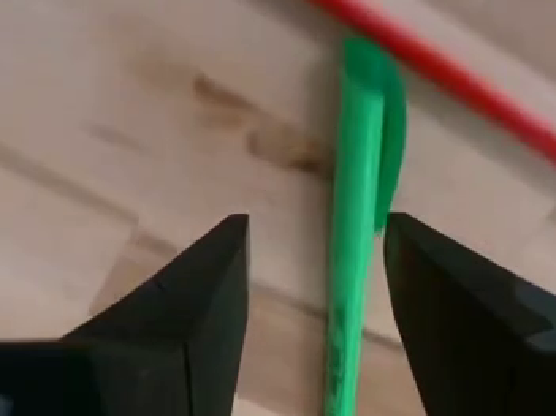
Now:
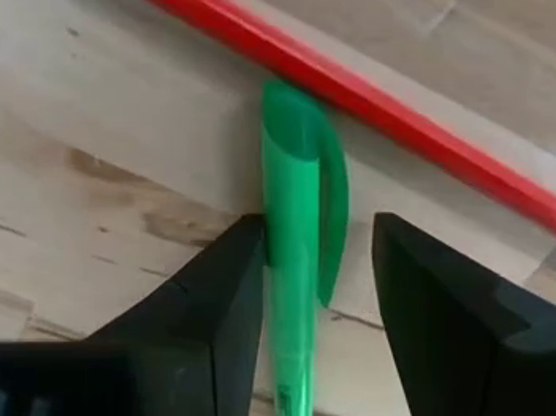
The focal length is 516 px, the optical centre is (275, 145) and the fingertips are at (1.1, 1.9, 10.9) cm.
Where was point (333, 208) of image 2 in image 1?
[391, 142]
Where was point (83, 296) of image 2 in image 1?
[185, 210]
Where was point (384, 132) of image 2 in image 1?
[440, 79]
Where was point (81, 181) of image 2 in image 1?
[200, 105]
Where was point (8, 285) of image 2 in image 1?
[120, 198]
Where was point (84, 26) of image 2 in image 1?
out of view
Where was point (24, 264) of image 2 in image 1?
[138, 179]
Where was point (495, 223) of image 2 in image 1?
[521, 167]
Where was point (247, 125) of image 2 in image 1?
[332, 68]
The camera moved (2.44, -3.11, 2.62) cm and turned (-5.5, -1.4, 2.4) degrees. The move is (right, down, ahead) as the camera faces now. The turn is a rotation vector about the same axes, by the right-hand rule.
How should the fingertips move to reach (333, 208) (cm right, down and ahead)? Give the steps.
Same point in image 1: (391, 142)
Lens distortion: small
With the camera's turn undone = (391, 142) rotated by (5.5, 1.4, -2.4) degrees = (404, 87)
Shift in y = 87 − 208 = -121 px
Pixels from centre = 87 − 145 = -58 px
Depth = (focal length × move down − pixels from centre × move ahead) / shift = (516 × (-3.11) − (-58) × 2.62) / (-121) = (-1604.76 − (-151.96)) / (-121) = -1452.8 / (-121) = 12.0 cm
Right of the camera = (x − centre x) × depth / focal length = (333 − 275) × 12.0 / 516 = 1.3 cm
Down from the camera = (y − centre y) × depth / focal length = (208 − 145) × 12.0 / 516 = 1.5 cm
Offset = (right, down, depth) − fingertips = (1.3, 1.5, 12.0) − (1.1, 1.9, 10.9) = (0.2, -0.4, 1.1) cm
Between the fingers? maybe
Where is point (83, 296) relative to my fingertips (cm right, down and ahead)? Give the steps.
Same point in image 1: (185, 210)
Lens distortion: small
With the camera's turn undone = (185, 210) rotated by (5.5, 1.4, -2.4) degrees = (200, 163)
Shift in y = 163 − 296 = -133 px
Pixels from centre = 163 − 145 = 18 px
Depth = (focal length × move down − pixels from centre × move ahead) / shift = (516 × (-3.11) − 18 × 2.62) / (-133) = (-1604.76 − 47.16) / (-133) = -1651.92 / (-133) = 12.4 cm
Right of the camera = (x − centre x) × depth / focal length = (83 − 275) × 12.4 / 516 = -4.6 cm
Down from the camera = (y − centre y) × depth / focal length = (296 − 145) × 12.4 / 516 = 3.6 cm
Offset = (right, down, depth) − fingertips = (-4.6, 3.6, 12.4) − (1.1, 1.9, 10.9) = (-5.7, 1.7, 1.5) cm
Between the fingers? no
